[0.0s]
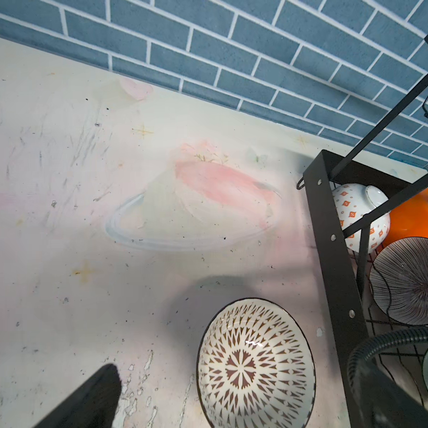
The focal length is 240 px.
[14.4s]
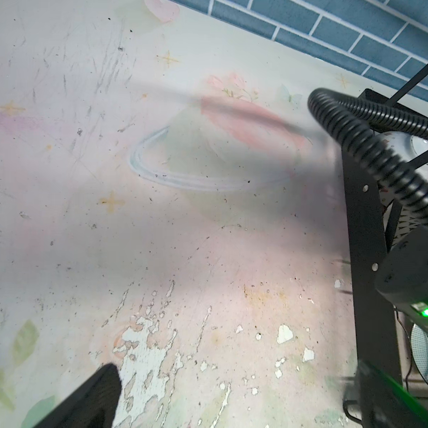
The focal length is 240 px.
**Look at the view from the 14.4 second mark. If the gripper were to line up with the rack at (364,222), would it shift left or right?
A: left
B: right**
B: right

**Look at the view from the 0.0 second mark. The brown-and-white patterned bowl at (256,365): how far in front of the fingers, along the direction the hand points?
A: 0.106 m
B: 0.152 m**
A: 0.106 m

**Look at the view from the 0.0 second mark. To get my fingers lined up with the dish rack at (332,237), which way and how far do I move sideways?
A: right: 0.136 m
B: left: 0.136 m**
A: right: 0.136 m

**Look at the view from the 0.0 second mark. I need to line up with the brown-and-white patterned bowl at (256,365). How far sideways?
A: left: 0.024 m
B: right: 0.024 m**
B: right: 0.024 m

